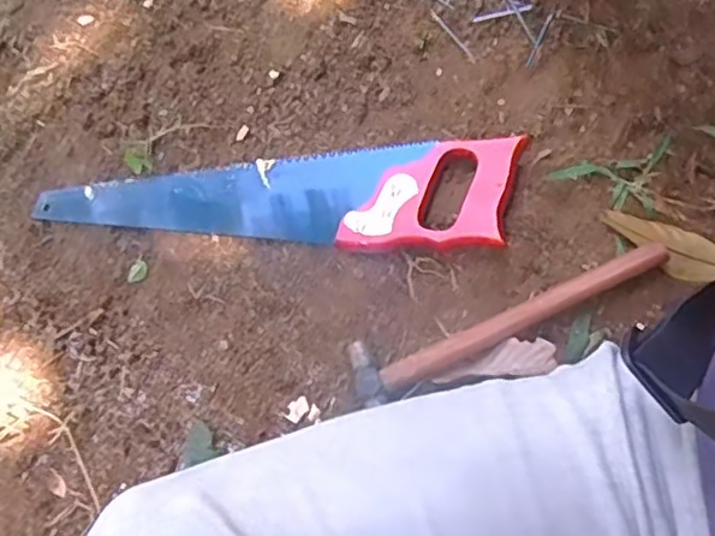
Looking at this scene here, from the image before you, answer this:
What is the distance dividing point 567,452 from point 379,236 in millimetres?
241

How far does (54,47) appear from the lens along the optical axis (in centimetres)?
81.4

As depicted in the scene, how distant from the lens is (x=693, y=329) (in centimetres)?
35.2

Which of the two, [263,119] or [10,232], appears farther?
[10,232]

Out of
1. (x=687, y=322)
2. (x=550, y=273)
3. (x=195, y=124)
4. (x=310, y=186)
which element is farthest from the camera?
(x=195, y=124)

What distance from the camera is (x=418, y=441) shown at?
406 millimetres

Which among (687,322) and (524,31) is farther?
(524,31)

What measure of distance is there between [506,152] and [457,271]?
99 mm

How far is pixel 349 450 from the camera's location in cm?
41.3

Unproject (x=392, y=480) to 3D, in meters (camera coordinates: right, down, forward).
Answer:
(0.019, 0.115, 0.395)

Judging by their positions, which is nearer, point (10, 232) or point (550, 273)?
point (550, 273)

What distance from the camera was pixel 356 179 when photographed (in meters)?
0.594

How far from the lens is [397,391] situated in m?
0.533

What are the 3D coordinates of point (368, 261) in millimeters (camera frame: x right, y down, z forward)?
(9, -5, 578)

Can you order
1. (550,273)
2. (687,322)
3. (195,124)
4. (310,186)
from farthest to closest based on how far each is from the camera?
(195,124) → (310,186) → (550,273) → (687,322)

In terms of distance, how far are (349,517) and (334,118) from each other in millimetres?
360

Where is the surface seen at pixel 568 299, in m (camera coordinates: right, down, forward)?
(0.155, 0.023, 0.528)

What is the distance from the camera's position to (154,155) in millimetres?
698

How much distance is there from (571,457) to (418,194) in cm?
25.5

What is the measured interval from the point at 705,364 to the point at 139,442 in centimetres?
44.9

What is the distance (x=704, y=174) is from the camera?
21.49 inches

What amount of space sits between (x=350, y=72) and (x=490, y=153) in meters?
0.158

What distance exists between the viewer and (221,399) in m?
0.592
